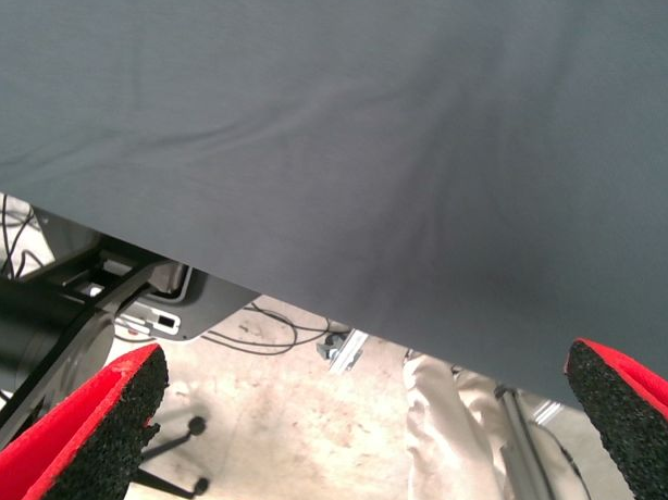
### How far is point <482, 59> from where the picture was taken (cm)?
Close to 18.3 centimeters.

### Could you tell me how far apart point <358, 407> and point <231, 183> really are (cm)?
I get 158.9 centimeters.

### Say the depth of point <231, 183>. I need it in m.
Its depth is about 0.218 meters.

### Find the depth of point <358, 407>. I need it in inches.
I'd estimate 65.2 inches.

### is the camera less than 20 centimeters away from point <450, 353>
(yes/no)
No

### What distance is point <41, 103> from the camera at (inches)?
Roughly 8.0 inches from the viewpoint.

